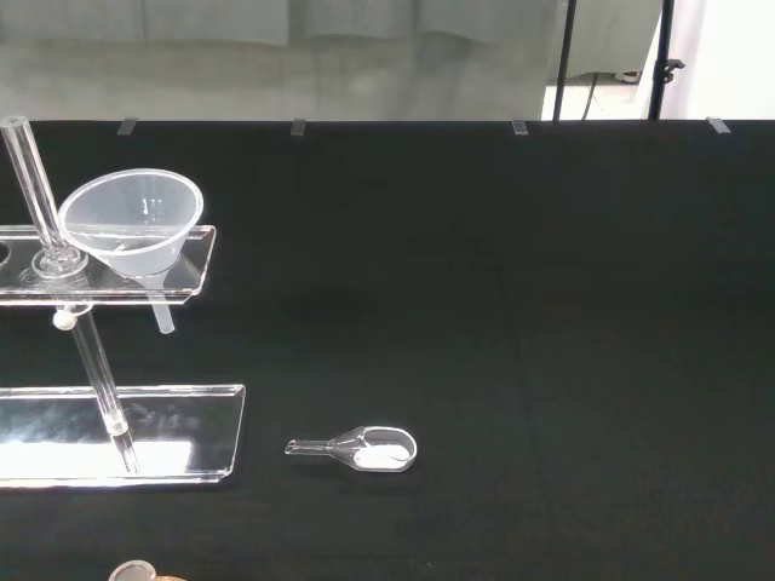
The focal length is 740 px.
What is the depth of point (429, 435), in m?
0.625
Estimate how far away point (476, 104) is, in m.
1.260
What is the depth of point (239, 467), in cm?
59.7
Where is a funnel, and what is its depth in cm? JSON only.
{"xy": [130, 218], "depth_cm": 50.7}
